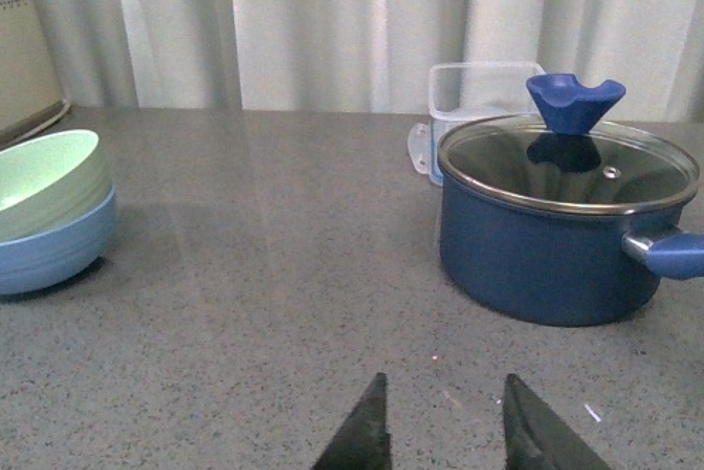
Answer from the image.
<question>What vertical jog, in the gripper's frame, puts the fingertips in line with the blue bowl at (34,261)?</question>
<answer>down: 0.116 m</answer>
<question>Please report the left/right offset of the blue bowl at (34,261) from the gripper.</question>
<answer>left: 0.241 m</answer>
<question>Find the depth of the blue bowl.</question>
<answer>~0.369 m</answer>
